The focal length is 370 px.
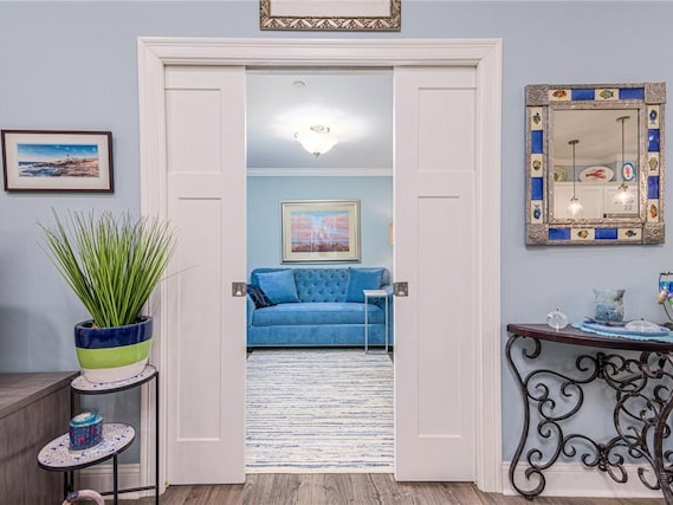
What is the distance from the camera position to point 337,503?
169 centimetres

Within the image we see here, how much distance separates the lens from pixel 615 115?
177 centimetres

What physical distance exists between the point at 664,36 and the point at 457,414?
2.07 m

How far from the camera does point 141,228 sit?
1.70m

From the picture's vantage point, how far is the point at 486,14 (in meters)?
1.77

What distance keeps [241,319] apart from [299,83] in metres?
1.87

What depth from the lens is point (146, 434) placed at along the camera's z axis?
172 cm

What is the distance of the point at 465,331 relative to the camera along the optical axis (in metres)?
1.83

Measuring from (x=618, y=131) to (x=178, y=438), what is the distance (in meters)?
2.58

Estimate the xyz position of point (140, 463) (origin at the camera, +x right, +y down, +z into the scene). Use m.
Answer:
(-0.93, 1.00, 1.72)

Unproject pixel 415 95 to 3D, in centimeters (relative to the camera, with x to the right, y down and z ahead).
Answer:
(39, -78, 182)

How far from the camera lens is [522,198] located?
1.79 m

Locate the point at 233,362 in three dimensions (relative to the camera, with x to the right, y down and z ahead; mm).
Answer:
(-510, 544, 1805)

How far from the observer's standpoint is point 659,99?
175 centimetres

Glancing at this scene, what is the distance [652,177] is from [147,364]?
2.50 m

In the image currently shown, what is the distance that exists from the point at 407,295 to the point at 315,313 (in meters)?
2.78

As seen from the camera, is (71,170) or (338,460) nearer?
(71,170)

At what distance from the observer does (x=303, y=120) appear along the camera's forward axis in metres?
3.49

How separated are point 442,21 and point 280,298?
152 inches

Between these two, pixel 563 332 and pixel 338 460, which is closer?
pixel 563 332
